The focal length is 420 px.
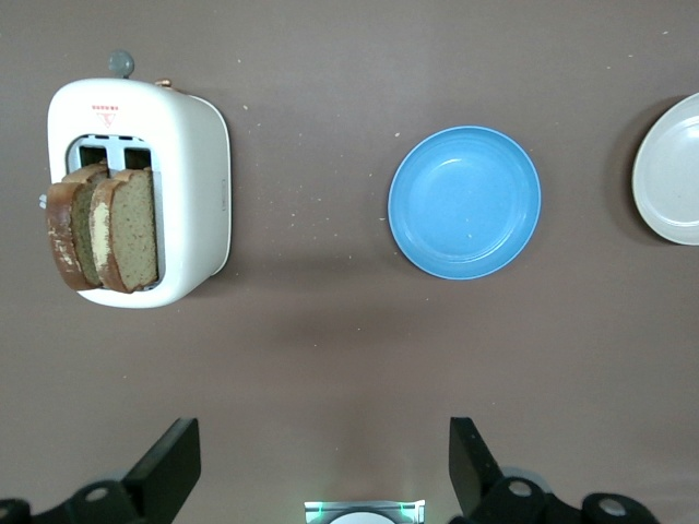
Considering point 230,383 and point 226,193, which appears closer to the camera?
point 226,193

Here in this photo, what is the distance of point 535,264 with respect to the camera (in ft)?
1.948

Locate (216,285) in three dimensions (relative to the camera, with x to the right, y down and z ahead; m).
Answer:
(-0.191, 0.026, 0.593)

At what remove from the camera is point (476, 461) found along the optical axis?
0.388 ft

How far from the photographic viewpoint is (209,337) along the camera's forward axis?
0.614 meters

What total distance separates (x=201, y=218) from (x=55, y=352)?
0.370 meters

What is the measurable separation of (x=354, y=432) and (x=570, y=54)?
60.5 centimetres

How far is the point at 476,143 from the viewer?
539mm

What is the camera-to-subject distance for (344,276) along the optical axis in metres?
0.593

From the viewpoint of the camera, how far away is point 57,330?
608 mm

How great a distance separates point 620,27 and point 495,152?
0.688 feet

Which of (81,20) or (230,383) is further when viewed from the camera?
(230,383)

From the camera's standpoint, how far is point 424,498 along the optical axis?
0.692m

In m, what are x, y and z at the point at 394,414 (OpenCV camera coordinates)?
(0.064, 0.227, 0.651)

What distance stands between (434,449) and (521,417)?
145 mm

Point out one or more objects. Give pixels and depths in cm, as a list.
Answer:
- blue plate (464, 202): 56.3 cm

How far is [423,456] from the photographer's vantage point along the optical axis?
671mm

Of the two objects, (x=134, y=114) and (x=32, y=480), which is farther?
(x=32, y=480)
